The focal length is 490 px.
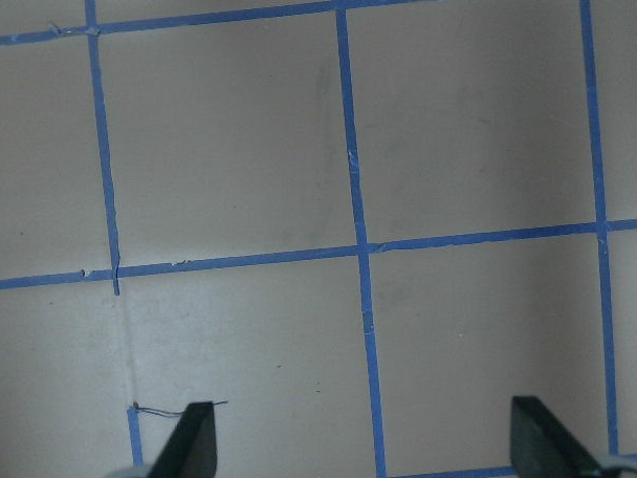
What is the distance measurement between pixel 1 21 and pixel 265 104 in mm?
272

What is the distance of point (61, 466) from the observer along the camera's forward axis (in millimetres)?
505

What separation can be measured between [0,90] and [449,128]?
0.444 m

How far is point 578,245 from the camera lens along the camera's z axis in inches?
18.91

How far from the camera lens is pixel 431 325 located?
0.488 m

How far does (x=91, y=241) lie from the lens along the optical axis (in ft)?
1.604

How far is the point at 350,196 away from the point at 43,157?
30.7cm

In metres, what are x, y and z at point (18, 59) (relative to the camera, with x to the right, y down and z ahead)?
(-0.295, -0.177, 0.478)

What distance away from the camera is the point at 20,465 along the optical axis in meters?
0.506

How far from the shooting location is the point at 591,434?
492 millimetres

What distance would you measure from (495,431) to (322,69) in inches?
15.80

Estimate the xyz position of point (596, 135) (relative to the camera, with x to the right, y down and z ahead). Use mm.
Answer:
(273, -101, 473)

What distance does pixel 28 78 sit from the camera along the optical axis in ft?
1.572

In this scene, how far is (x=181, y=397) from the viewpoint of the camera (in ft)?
1.633

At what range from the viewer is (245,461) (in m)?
0.501

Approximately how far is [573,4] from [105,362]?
582 mm

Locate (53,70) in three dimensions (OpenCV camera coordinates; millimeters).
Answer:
(-260, -165, 478)

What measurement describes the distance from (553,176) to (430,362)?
0.724 feet
